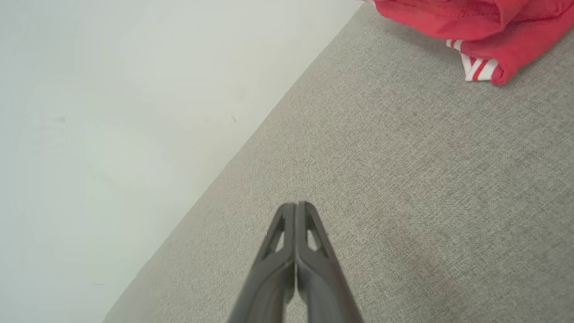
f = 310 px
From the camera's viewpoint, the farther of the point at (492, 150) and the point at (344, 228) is the point at (344, 228).
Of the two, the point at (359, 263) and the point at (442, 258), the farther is the point at (359, 263).
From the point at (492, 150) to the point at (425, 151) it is 4.0cm.
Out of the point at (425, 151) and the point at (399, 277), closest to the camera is the point at (399, 277).
